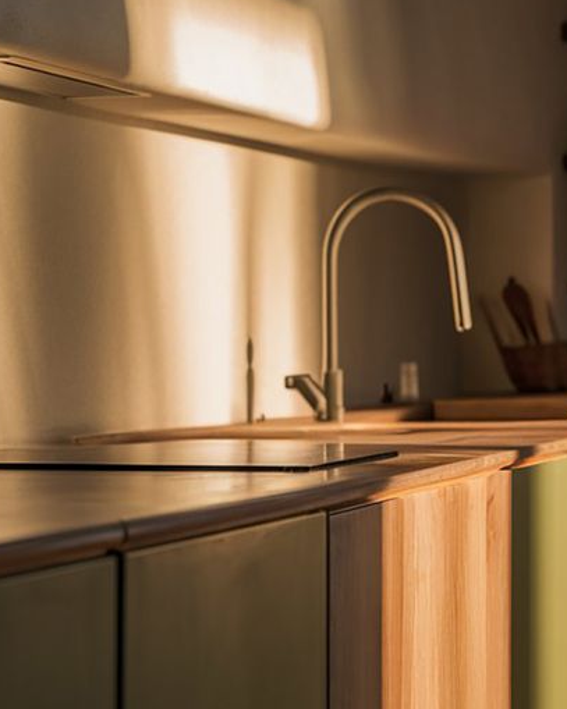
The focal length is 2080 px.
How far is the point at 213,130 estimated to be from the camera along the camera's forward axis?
3.57 metres

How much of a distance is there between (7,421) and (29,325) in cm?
15

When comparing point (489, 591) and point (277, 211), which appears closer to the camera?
point (489, 591)

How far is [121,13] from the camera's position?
2.70m

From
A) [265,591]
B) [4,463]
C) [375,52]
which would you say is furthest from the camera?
[375,52]

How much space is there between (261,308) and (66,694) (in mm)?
2366

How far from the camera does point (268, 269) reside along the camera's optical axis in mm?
3852

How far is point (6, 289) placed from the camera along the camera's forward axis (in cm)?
287

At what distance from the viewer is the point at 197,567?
171cm

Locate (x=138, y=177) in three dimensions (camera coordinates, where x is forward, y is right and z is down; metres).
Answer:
(3.31, -0.23, -0.28)

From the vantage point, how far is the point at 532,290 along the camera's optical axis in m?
4.93

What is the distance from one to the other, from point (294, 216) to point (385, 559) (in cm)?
187

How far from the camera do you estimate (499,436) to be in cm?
300

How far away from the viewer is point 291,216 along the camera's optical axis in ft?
13.1

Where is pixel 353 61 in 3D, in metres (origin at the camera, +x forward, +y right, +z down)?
(3.62, 0.12, -0.51)

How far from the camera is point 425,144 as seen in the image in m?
4.00

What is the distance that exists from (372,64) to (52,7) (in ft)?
4.13

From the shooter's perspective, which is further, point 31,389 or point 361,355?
point 361,355

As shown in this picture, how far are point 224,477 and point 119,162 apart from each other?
115 centimetres

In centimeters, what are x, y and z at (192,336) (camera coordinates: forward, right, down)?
(350, -15, -3)

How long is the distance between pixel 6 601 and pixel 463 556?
45.0 inches

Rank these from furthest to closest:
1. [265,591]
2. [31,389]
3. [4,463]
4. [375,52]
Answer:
[375,52], [31,389], [4,463], [265,591]

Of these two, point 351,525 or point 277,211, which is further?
point 277,211
